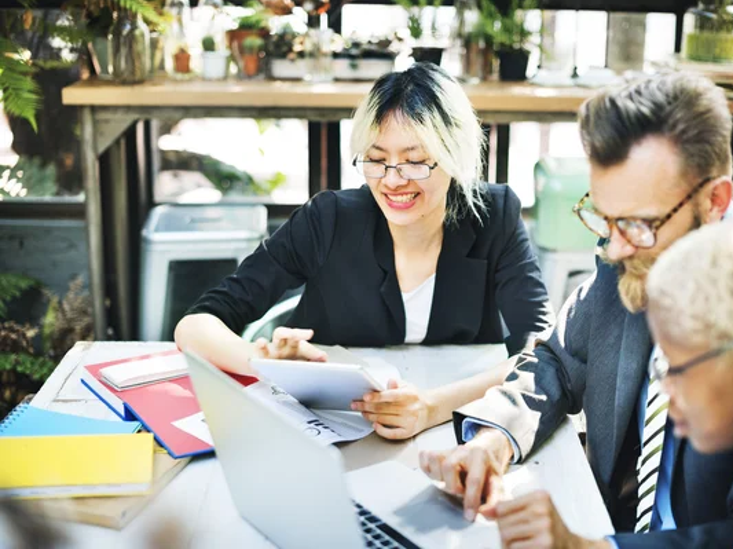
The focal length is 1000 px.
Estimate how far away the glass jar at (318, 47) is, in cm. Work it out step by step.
Edges: (320, 14), (320, 82)
Physical span ≈ 23.7 cm
Span in pixels = 82 - 14 = 68 px
Distance = focal length × physical span / span in pixels = 1000 × 23.7 / 68 = 348.5 cm
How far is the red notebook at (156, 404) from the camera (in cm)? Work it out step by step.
Edges: (140, 355), (175, 458)
Physical span ≈ 18.4 cm
Span in pixels = √((175 - 140)² + (458 - 355)²) = 109 px
Distance = focal length × physical span / span in pixels = 1000 × 18.4 / 109 = 168.8 cm
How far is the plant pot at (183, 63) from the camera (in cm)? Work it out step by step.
Edges: (181, 48), (181, 74)
Physical span ≈ 8.8 cm
Span in pixels = 74 - 48 = 26 px
Distance = focal length × physical span / span in pixels = 1000 × 8.8 / 26 = 338.5 cm
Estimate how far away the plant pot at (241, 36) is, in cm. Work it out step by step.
Edges: (227, 41), (267, 29)
Physical span ≈ 14.6 cm
Span in pixels = √((267 - 227)² + (41 - 29)²) = 42 px
Distance = focal length × physical span / span in pixels = 1000 × 14.6 / 42 = 347.6 cm
